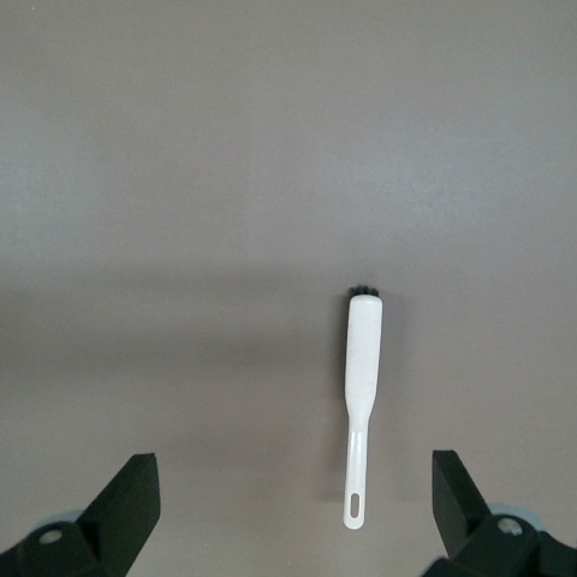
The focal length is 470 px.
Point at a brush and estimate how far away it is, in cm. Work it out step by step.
Position in the image: (363, 360)
Opposite edges: (352, 529), (366, 294)
Apparent size = √((366 − 352)² + (529 − 294)²) = 235 px
Actual size ≈ 27.6 cm
Depth = focal length × actual size ÷ apparent size = 470 × 27.6 ÷ 235 = 55.2 cm
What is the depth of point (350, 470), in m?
0.550
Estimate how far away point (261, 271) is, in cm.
58.3
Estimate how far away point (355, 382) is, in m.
0.551
